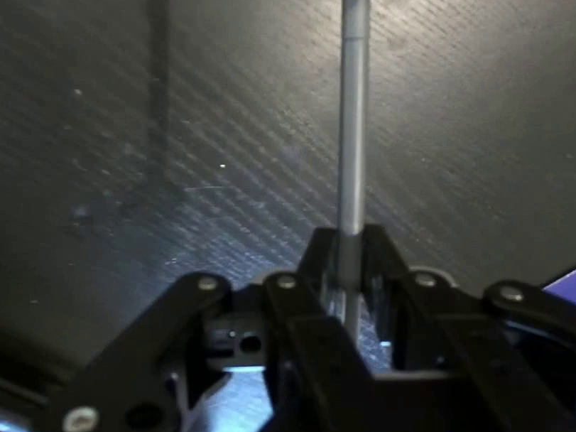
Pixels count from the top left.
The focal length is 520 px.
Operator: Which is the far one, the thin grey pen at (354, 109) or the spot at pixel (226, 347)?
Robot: the thin grey pen at (354, 109)
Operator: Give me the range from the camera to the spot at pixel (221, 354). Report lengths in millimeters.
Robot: about 102 millimeters
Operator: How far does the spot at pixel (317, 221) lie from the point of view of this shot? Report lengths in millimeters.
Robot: about 305 millimeters
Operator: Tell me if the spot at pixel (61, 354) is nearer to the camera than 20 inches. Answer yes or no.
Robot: yes
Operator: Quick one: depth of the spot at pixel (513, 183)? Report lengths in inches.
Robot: about 12.8 inches
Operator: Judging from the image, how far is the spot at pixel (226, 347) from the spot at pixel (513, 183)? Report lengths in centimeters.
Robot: about 27.0 centimeters
